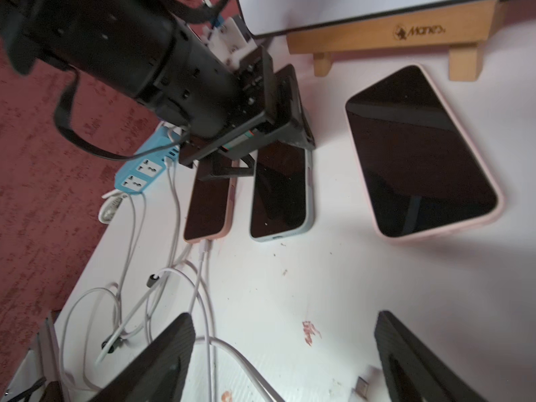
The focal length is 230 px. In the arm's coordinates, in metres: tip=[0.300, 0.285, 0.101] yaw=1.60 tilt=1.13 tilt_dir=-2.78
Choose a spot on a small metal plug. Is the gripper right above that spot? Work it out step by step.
Small metal plug: pixel (364, 385)
Going straight down, the gripper lands at: (353, 336)
Error right in the picture ≈ 0.001 m
Error up in the picture ≈ -0.025 m
Picture right, in the arm's axes = (cos(yaw), sin(yaw)) = (cos(1.60), sin(1.60)) = (-0.029, 1.000)
Picture up, in the arm's axes = (-sin(yaw), cos(yaw)) = (-1.000, -0.029)
Move = error right × picture right + error up × picture up = 0.001 × (-0.029, 1.000) + (-0.025) × (-1.000, -0.029) = (0.025, 0.002) m
Goal = tip + move = (0.300, 0.285) + (0.025, 0.002) = (0.325, 0.287) m
Distance to move = √(0.025² + 0.002²) = 0.025 m
Lined up (within 0.02 m)? 0.025 ≥ 0.02, so no
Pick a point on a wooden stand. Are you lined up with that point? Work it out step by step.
Wooden stand: pixel (395, 35)
Going straight down, the gripper lands at: (353, 336)
Error right in the picture ≈ 0.083 m
Error up in the picture ≈ 0.182 m
Picture right, in the arm's axes = (cos(yaw), sin(yaw)) = (cos(1.60), sin(1.60)) = (-0.029, 1.000)
Picture up, in the arm's axes = (-sin(yaw), cos(yaw)) = (-1.000, -0.029)
Move = error right × picture right + error up × picture up = 0.083 × (-0.029, 1.000) + 0.182 × (-1.000, -0.029) = (-0.184, 0.078) m
Goal = tip + move = (0.300, 0.285) + (-0.184, 0.078) = (0.116, 0.363) m
Distance to move = √((-0.184)² + 0.078²) = 0.200 m
Lined up (within 0.02 m)? 0.200 ≥ 0.02, so no
